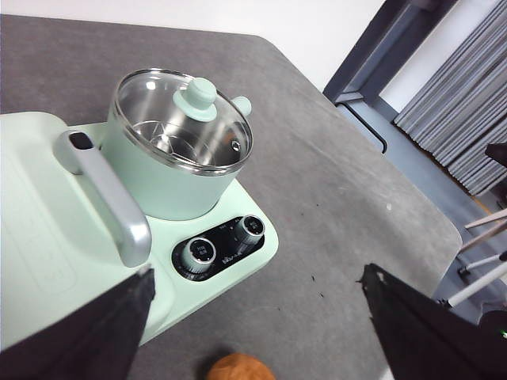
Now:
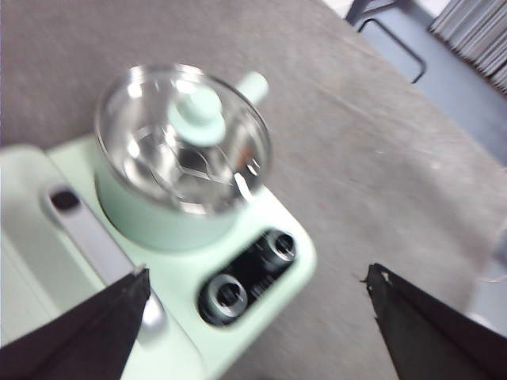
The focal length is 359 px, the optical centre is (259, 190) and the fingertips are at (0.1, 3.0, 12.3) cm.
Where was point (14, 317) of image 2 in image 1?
[20, 227]
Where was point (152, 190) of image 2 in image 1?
[154, 147]
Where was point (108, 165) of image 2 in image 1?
[120, 125]
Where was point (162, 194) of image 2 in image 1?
[161, 152]
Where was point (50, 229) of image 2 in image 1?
[60, 172]
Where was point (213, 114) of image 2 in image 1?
[210, 100]
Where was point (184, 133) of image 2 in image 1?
[185, 111]
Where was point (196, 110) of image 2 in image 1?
[196, 94]
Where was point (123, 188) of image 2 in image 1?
[130, 141]
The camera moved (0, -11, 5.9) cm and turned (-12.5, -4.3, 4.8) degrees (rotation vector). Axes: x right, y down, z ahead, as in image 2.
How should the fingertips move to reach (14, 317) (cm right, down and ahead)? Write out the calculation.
In image 1: (20, 227)
Lens distortion: small
Corrected for the turn = (20, 227) rotated by (12.5, 4.3, -4.8) degrees = (59, 166)
Parallax in y = 166 - 317 = -151 px
Pixels from centre = 166 - 190 = -24 px
Depth = (focal length * move down - pixels from centre * move ahead) / parallax = (359 * (-11) - (-24) * 5.9) / (-151) = (-3949 - (-141.6)) / (-151) = -3807.4 / (-151) = 25.2 cm
Right of the camera = (x - centre x) * depth / focal length = (14 - 259) * 25.2 / 359 = -17.2 cm
Down from the camera = (y - centre y) * depth / focal length = (317 - 190) * 25.2 / 359 = 8.9 cm
Offset = (right, down, depth) - fingertips = (-17.2, 8.9, 25.2) - (0.1, 3.0, 12.3) = (-17.3, 5.9, 12.9) cm
If I closed now, would that point be between the fingertips? no
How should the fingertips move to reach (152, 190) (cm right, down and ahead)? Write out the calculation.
In image 1: (154, 147)
Lens distortion: small
Corrected for the turn = (154, 147) rotated by (12.5, 4.3, -4.8) degrees = (172, 74)
Parallax in y = 74 - 190 = -116 px
Pixels from centre = 74 - 190 = -116 px
Depth = (focal length * move down - pixels from centre * move ahead) / parallax = (359 * (-11) - (-116) * 5.9) / (-116) = (-3949 - (-684.4)) / (-116) = -3264.6 / (-116) = 28.1 cm
Right of the camera = (x - centre x) * depth / focal length = (152 - 259) * 28.1 / 359 = -8.4 cm
Down from the camera = (y - centre y) * depth / focal length = (190 - 190) * 28.1 / 359 = 0.0 cm
Offset = (right, down, depth) - fingertips = (-8.4, 0.0, 28.1) - (0.1, 3.0, 12.3) = (-8.5, -3.0, 15.8) cm
If I closed now, would that point be between the fingertips? no
